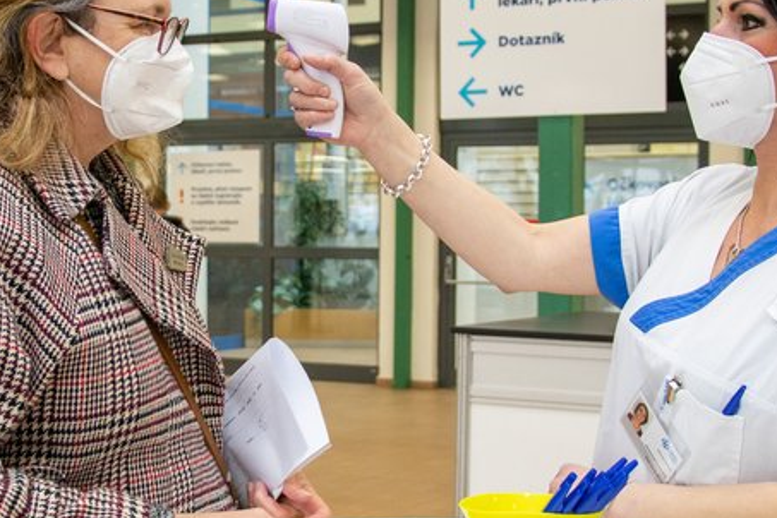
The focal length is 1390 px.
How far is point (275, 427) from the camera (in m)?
1.604
